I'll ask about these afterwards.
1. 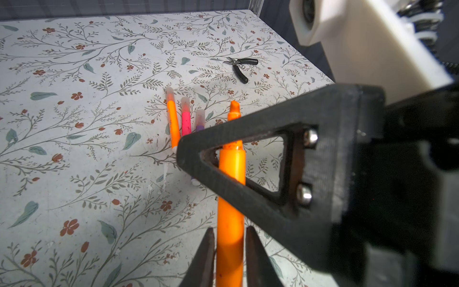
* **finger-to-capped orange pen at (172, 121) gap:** 22 centimetres
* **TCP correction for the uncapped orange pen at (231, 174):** right: 0 centimetres, up: 4 centimetres
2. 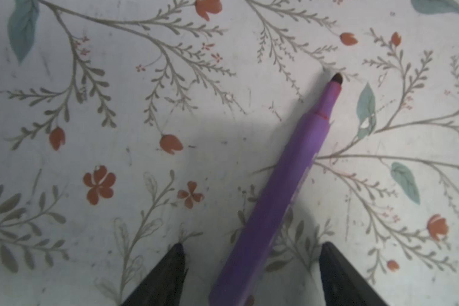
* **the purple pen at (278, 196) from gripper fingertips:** 3 centimetres
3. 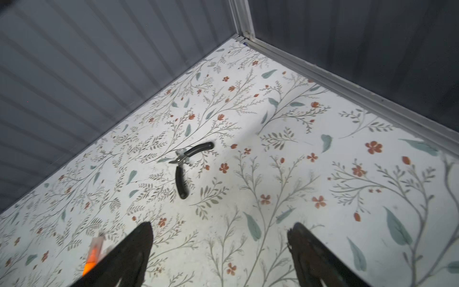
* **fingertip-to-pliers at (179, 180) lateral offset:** left: 7 centimetres
